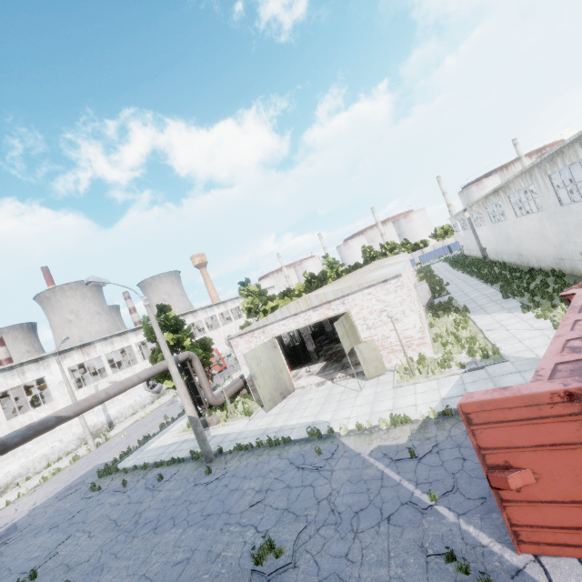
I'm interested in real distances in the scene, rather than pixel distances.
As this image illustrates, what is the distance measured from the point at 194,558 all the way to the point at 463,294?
92.1 feet

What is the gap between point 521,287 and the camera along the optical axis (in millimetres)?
21703

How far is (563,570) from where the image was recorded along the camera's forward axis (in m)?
5.07

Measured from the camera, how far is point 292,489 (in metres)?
10.1

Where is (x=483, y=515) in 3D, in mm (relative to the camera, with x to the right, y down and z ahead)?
(4348, 5067, 6578)

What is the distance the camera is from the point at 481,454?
18.3ft

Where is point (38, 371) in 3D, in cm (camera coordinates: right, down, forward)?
(-2455, 783, 2831)

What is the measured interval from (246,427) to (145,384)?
25.5 meters

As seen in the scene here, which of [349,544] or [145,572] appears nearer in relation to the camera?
[349,544]

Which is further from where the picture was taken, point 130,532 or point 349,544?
point 130,532

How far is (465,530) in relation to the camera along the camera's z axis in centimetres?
643

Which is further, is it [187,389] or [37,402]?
[37,402]

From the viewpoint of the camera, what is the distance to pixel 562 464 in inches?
197

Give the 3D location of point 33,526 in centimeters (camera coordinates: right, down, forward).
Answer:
(-1381, 1264, 1559)

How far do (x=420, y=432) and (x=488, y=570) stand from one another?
4.74 metres

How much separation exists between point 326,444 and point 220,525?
15.4ft

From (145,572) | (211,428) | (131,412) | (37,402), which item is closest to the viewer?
(145,572)

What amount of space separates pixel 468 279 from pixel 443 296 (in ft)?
20.0

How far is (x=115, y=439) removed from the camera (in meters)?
26.9

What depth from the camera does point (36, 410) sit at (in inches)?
1069

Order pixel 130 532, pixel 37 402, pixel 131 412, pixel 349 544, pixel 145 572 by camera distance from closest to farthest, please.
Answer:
pixel 349 544 < pixel 145 572 < pixel 130 532 < pixel 131 412 < pixel 37 402

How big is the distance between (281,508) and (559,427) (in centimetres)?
811

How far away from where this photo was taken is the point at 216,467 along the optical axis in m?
13.8
